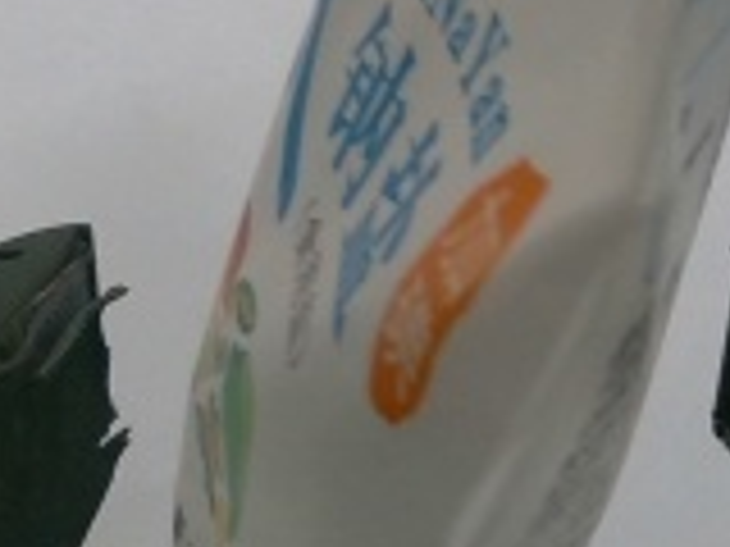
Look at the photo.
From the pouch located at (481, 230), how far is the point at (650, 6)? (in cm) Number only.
1.9
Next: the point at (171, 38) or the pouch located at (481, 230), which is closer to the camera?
pouch located at (481, 230)
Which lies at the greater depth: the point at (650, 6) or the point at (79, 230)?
point at (79, 230)
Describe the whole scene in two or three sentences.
A pale package with blue lettering and an orange band fills the middle of the view, tilted at an angle. A dark, ragged-edged piece shows at the left, and a small dark bit shows at the right edge. The background is plain light grey, and the picture is rather blurry.
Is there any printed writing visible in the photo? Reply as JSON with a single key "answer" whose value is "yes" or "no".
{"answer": "yes"}
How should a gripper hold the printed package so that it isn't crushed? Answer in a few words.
Gently, with a light, even squeeze.
